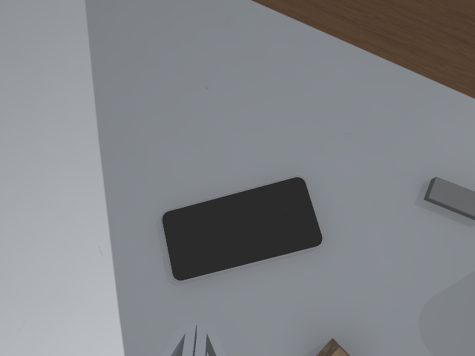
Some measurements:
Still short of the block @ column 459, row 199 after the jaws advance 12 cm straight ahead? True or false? true
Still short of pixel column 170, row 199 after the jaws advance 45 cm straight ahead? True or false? false
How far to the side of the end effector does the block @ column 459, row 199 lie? right: 21.1 cm
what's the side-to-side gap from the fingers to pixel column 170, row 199 left: 4.7 cm
